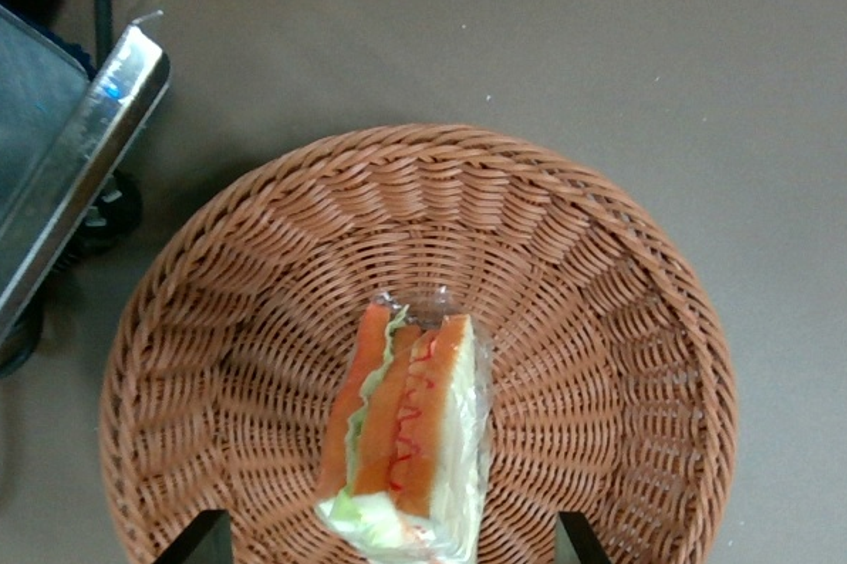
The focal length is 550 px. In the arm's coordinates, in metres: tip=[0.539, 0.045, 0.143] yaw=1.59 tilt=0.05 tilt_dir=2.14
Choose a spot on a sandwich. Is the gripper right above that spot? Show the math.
Sandwich: at (402, 439)
Going straight down, the gripper lands at: (398, 511)
Error right in the picture ≈ 0.001 m
Error up in the picture ≈ 0.016 m
Picture right, in the arm's axes = (cos(yaw), sin(yaw)) = (cos(1.59), sin(1.59)) = (-0.019, 1.000)
Picture up, in the arm's axes = (-sin(yaw), cos(yaw)) = (-1.000, -0.019)
Move = error right · picture right + error up · picture up = 0.001 · (-0.019, 1.000) + 0.016 · (-1.000, -0.019) = (-0.016, 0.001) m
New position = tip + move = (0.539, 0.045) + (-0.016, 0.001) = (0.523, 0.046) m
Length of the move = √((-0.016)² + 0.001²) = 0.016 m
Lined up (within 0.02 m)? 0.016 < 0.02, so yes
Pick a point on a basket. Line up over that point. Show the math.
Basket: at (591, 282)
Going straight down, the gripper lands at: (398, 511)
Error right in the picture ≈ 0.095 m
Error up in the picture ≈ 0.067 m
Picture right, in the arm's axes = (cos(yaw), sin(yaw)) = (cos(1.59), sin(1.59)) = (-0.019, 1.000)
Picture up, in the arm's axes = (-sin(yaw), cos(yaw)) = (-1.000, -0.019)
Move = error right · picture right + error up · picture up = 0.095 · (-0.019, 1.000) + 0.067 · (-1.000, -0.019) = (-0.069, 0.094) m
New position = tip + move = (0.539, 0.045) + (-0.069, 0.094) = (0.470, 0.139) m
Length of the move = √((-0.069)² + 0.094²) = 0.117 m
Lined up before the move (within 0.02 m)? 0.117 ≥ 0.02, so no
